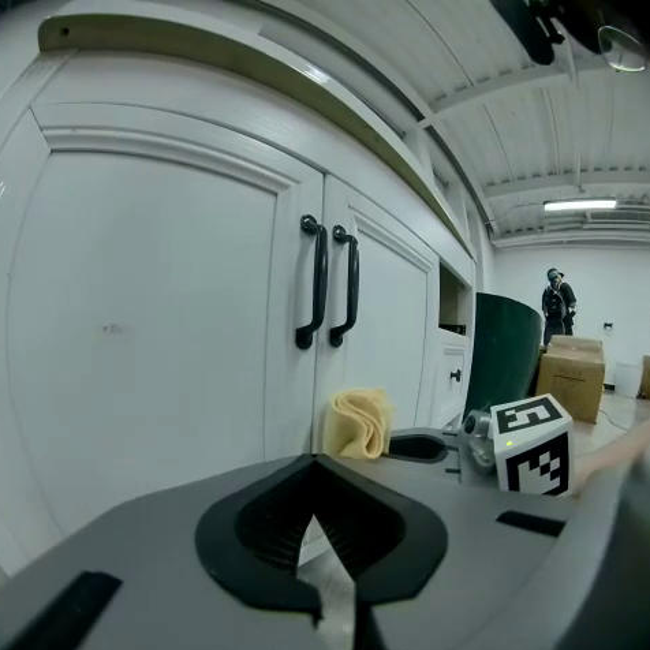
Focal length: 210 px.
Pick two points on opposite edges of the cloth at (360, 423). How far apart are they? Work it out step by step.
True size ≈ 6.2 cm
Opposite edges: (322, 421), (389, 426)
Apparent size = √((389 − 322)² + (426 − 421)²) = 67 px
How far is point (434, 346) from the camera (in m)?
0.364
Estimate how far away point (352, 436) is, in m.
0.167
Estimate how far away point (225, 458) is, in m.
0.150
